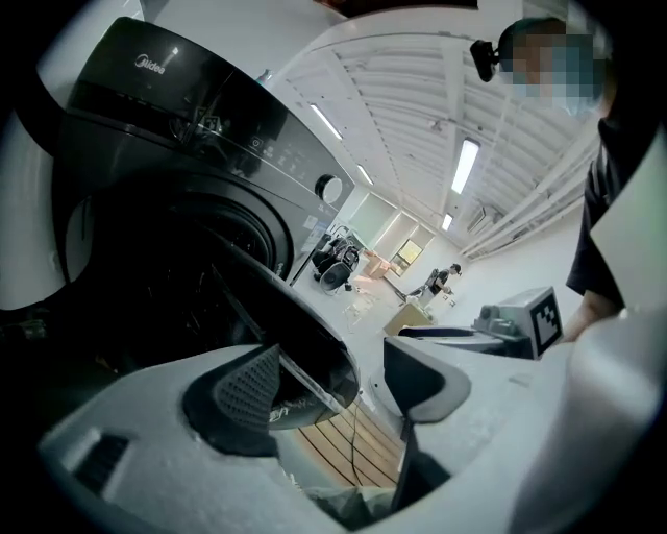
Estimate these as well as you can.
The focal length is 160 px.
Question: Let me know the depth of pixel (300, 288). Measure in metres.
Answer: Looks like 2.036 metres.

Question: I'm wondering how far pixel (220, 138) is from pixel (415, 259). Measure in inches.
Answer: Estimated: 246.5 inches.

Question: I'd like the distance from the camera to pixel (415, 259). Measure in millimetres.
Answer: 5534 millimetres, roughly.

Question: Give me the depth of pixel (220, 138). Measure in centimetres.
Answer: Estimated at 15.2 centimetres.

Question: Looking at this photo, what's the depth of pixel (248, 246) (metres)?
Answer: It's 0.329 metres away.

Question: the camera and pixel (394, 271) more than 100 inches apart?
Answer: Yes.

